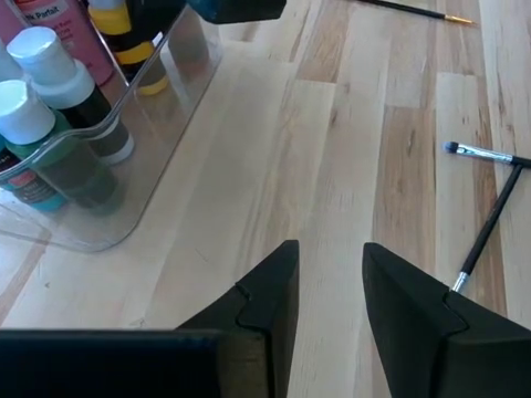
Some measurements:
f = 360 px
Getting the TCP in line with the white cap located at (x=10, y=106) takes 156mm to the left and 40mm up.
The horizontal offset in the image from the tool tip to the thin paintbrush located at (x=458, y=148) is 111mm to the right.
